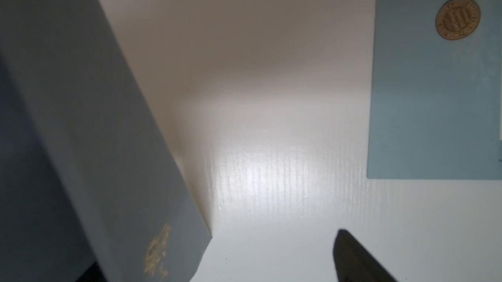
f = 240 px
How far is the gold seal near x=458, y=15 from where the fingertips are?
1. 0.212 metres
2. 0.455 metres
1.
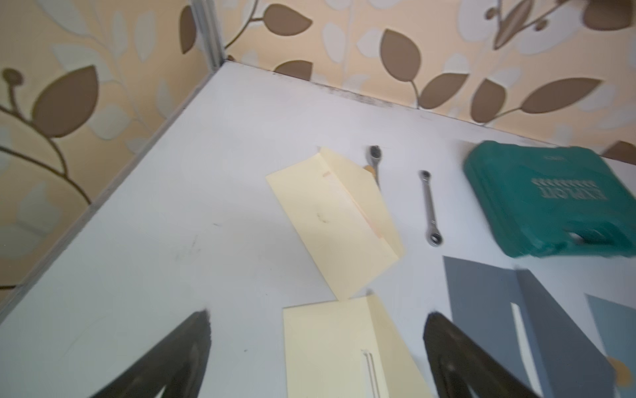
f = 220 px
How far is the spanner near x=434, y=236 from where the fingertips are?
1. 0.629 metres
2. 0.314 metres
2.
